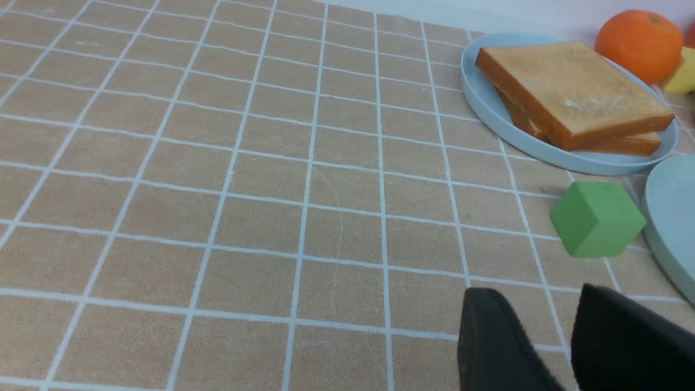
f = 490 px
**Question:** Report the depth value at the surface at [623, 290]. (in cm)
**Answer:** 29.4cm

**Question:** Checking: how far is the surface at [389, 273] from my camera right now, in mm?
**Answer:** 268mm

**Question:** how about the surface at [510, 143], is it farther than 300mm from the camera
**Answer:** Yes

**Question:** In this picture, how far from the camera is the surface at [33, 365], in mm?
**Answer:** 201mm

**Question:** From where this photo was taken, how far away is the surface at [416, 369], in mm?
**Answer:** 233mm

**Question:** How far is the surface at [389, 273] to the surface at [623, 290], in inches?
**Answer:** 5.7in

